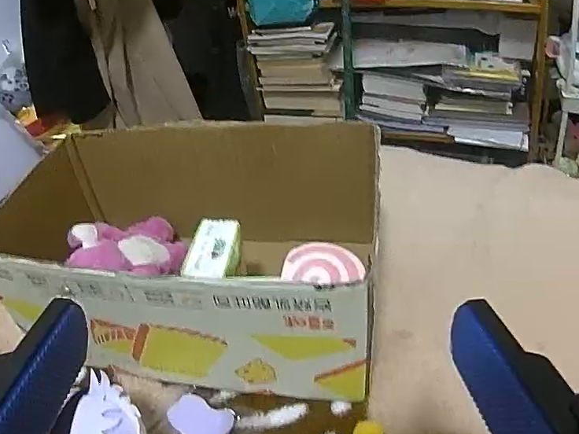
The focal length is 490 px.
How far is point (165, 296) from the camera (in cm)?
23.5
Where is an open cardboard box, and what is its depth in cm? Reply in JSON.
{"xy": [193, 340], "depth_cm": 25.6}
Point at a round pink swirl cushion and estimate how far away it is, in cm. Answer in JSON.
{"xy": [323, 266], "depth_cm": 29.1}
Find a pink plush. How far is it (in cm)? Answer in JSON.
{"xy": [130, 246], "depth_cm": 32.9}
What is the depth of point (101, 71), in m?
1.12
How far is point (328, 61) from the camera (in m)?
1.09
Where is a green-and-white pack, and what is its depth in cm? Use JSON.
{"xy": [213, 250], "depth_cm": 28.8}
